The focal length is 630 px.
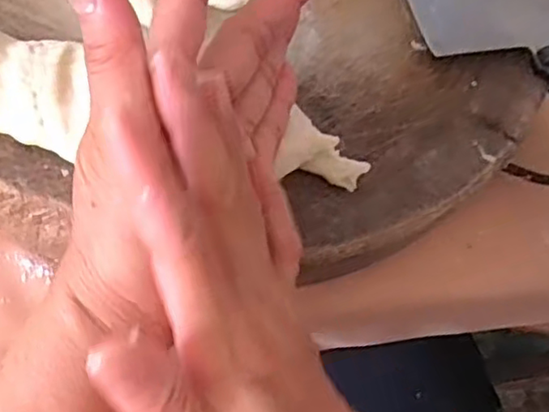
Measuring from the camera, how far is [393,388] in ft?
1.330

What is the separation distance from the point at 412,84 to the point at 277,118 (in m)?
0.087

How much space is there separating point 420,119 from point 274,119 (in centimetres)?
8.4

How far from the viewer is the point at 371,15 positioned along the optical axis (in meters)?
0.335

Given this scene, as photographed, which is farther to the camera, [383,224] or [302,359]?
[383,224]

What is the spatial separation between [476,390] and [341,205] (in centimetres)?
20.9

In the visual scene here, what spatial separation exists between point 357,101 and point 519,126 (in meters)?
0.075

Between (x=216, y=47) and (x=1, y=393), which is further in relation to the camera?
(x=216, y=47)

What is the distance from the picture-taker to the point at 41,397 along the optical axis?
182 mm

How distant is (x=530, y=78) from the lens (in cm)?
33.9

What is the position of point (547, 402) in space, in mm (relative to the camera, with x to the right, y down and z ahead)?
(422, 320, 1119)

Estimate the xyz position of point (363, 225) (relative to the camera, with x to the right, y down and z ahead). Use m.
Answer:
(0.034, 0.009, 0.280)

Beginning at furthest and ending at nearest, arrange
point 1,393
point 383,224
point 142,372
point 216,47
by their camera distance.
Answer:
point 383,224 > point 216,47 > point 1,393 > point 142,372

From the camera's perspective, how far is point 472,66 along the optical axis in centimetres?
33.2

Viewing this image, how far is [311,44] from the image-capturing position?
316mm

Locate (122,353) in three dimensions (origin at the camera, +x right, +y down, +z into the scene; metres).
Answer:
(-0.039, 0.038, 0.156)

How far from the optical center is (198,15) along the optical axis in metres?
0.222

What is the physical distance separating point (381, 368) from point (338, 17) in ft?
0.687

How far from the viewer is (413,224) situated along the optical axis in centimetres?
29.0

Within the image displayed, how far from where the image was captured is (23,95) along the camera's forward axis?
24.0 centimetres

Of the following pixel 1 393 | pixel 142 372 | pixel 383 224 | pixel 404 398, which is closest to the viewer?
pixel 142 372

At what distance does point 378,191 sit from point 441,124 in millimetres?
51

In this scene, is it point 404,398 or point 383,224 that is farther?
point 404,398
